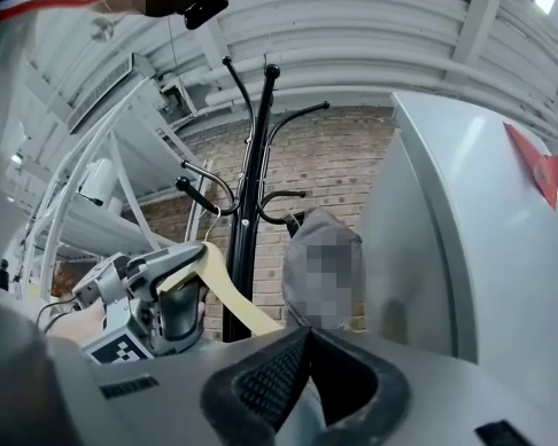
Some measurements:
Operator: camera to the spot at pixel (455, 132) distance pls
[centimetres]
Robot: About 16.4 cm.
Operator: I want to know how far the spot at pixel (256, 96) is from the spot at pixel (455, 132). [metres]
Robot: About 1.281 m.
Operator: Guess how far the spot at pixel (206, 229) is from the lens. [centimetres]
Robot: About 98.8 cm.
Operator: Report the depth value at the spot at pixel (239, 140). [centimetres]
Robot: About 124.5 cm.
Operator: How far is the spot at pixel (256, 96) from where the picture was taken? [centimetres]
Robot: About 111.7 cm.
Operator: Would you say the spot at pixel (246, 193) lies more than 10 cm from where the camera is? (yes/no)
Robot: Yes.
